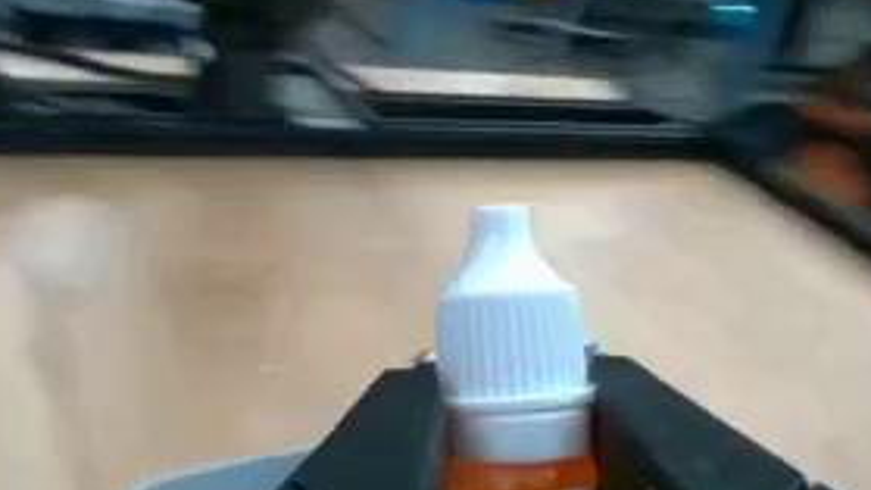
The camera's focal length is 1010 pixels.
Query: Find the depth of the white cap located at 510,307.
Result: In this image, the depth of the white cap located at 510,307 is roughly 0.100 meters.
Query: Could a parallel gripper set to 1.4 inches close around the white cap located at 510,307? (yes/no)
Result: yes
